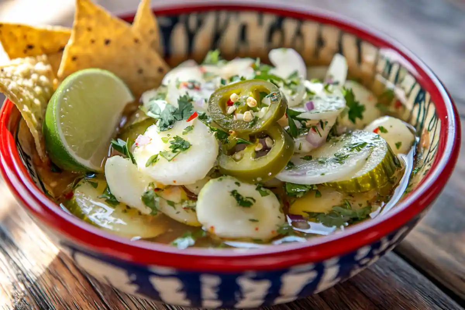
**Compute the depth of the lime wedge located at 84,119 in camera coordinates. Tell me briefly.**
28.6 cm, roughly.

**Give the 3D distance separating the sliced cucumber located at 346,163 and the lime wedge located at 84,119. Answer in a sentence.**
I'd say 10.5 cm.

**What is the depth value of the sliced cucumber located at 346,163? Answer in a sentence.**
It's about 26.5 cm away.

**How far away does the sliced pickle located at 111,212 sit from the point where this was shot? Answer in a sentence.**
Its depth is about 26.0 cm.

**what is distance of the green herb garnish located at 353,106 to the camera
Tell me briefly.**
About 31.3 cm.

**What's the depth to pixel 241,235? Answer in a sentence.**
I'd say 24.8 cm.

